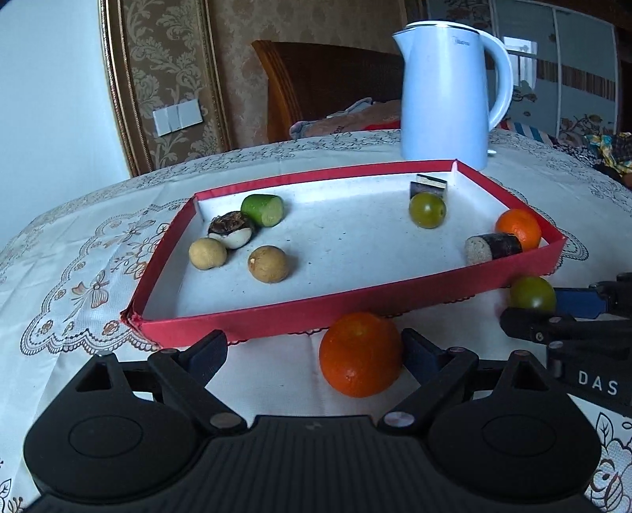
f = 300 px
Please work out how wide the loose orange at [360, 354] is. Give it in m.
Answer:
about 0.040 m
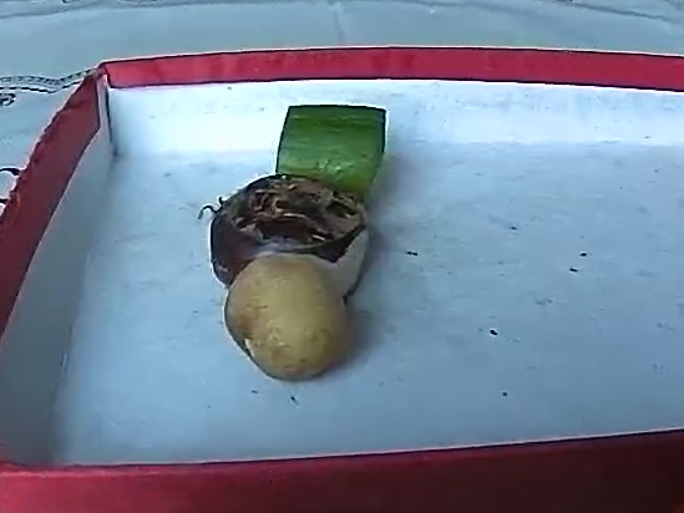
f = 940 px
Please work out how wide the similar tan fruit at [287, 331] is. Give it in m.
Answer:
about 0.026 m
